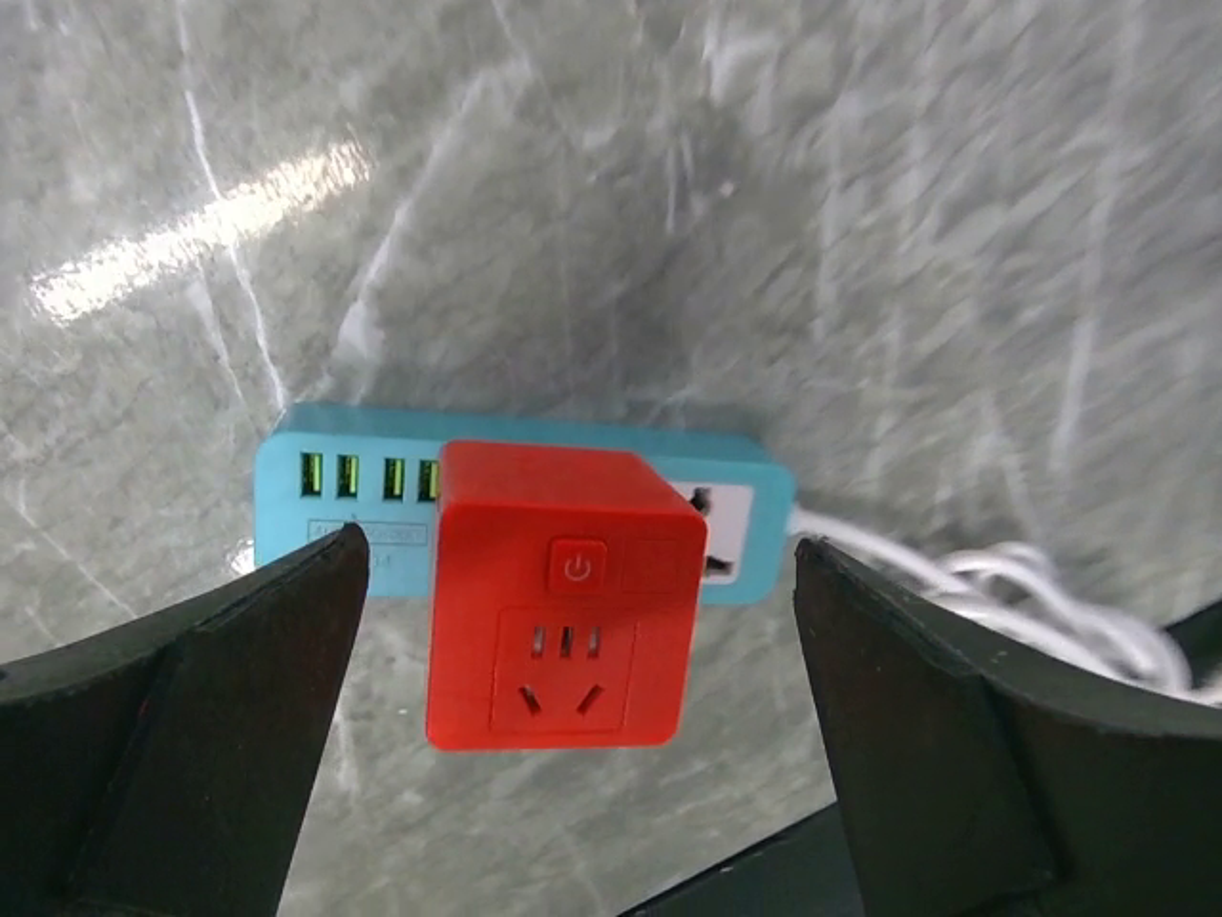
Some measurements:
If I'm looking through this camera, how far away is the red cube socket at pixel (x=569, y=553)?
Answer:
approx. 15.8 centimeters
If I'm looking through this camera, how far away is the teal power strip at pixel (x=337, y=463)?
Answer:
approx. 20.3 centimeters
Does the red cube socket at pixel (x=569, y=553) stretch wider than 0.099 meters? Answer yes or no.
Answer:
no
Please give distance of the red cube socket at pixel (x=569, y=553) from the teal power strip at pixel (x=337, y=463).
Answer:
approx. 8.2 centimeters
